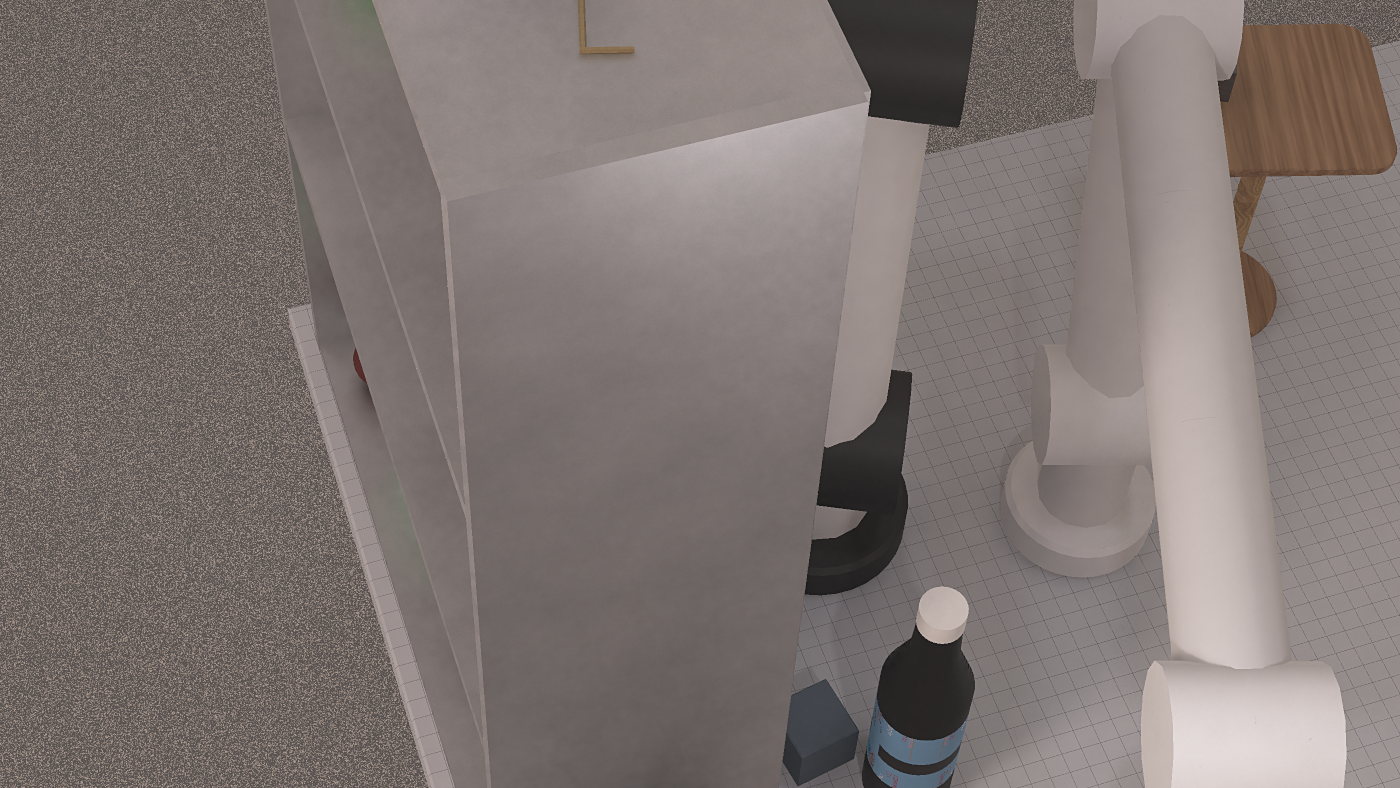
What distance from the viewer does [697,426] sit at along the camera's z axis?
1.243m

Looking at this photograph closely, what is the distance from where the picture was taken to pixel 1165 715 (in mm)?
1343

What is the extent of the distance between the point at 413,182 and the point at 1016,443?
0.679m

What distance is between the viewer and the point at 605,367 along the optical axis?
1177mm

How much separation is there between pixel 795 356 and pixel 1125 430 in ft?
1.828

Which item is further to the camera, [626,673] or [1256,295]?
[1256,295]

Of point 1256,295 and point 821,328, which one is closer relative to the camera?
point 821,328

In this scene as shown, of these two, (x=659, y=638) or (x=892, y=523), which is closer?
(x=659, y=638)

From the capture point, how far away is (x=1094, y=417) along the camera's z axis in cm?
172.1

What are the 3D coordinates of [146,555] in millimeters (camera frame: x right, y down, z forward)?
(-619, 181, 2911)

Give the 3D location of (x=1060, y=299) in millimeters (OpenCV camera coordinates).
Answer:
(275, -72, 1988)

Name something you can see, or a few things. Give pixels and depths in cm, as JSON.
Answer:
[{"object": "bottle", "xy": [922, 700], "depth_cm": 161.5}]

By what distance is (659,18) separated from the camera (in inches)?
43.47

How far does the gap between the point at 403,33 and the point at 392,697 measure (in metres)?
1.804

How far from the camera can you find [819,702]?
5.698 feet

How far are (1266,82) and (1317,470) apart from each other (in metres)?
0.296

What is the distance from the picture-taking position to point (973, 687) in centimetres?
163.7

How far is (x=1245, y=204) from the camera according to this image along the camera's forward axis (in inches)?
74.37
